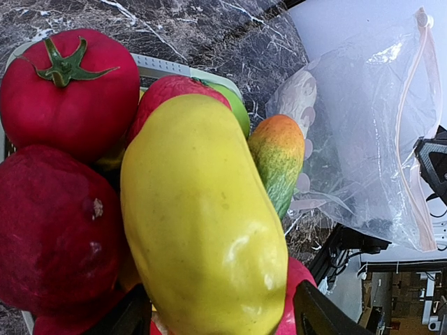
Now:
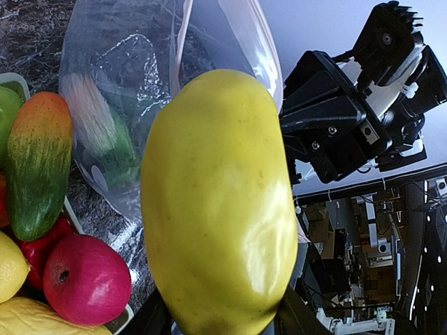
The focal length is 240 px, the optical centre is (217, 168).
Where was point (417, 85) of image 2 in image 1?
out of view
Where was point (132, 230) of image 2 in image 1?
hidden
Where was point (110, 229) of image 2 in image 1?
hidden
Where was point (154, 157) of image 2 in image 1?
moved
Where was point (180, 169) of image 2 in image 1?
moved
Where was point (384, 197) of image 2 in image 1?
[445, 277]
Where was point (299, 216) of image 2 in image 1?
[363, 281]
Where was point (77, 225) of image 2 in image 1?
hidden
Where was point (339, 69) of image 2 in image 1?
out of view
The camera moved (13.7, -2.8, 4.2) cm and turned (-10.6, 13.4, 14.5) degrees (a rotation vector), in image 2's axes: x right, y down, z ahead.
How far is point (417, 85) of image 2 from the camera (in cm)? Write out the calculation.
Same point in image 1: out of view, so can't triangulate
Depth by eye ≈ 15.0 cm
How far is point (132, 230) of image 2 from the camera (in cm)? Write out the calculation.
Same point in image 1: hidden, so can't triangulate
Depth by eye ≈ 33.6 cm
